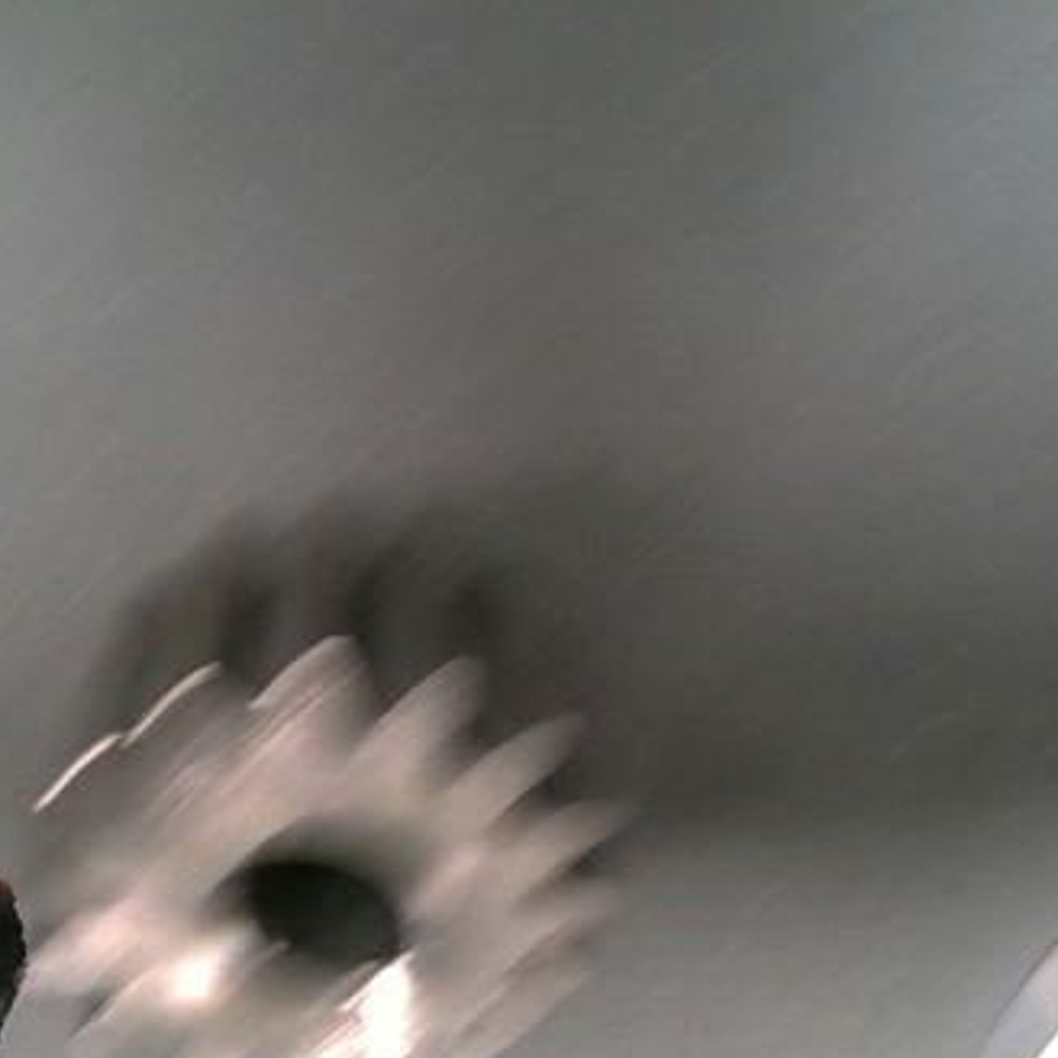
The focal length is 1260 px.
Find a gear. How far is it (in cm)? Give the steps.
Position in the image: (298, 940)
Edge pixels: (79, 849), (597, 920)
Span in pixels = √((597 - 79)² + (920 - 849)²) = 523 px
True span ≈ 4.9 cm
Depth = focal length × true span / span in pixels = 1260 × 4.9 / 523 = 11.8 cm
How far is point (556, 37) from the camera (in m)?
0.08
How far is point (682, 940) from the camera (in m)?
0.13
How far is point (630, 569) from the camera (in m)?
0.10
